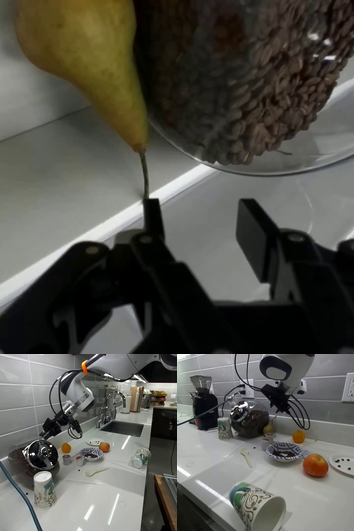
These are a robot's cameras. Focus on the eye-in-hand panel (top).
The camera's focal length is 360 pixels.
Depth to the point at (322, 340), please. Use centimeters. The camera is 7.7 centimeters from the point at (322, 340).
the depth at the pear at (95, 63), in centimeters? 18.7 centimeters from the camera.
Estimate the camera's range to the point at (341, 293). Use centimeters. About 9.6 centimeters.
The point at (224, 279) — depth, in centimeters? Roughly 22.9 centimeters.
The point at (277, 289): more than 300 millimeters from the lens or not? No.
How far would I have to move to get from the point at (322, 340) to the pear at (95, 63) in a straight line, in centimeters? ~16.2 centimeters
